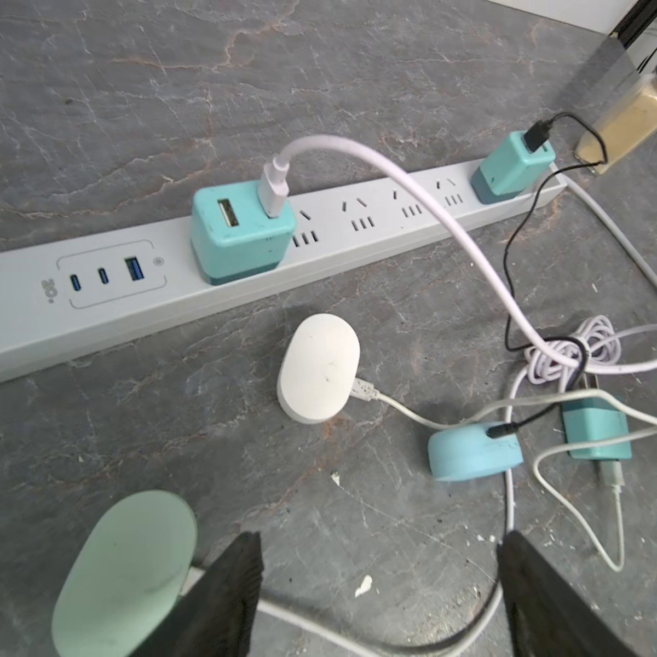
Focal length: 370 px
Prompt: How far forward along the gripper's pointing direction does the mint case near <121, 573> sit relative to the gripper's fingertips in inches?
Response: 1 inch along the approach axis.

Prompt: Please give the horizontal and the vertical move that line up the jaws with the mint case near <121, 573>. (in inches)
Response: I'd say 4 inches left and 2 inches down.

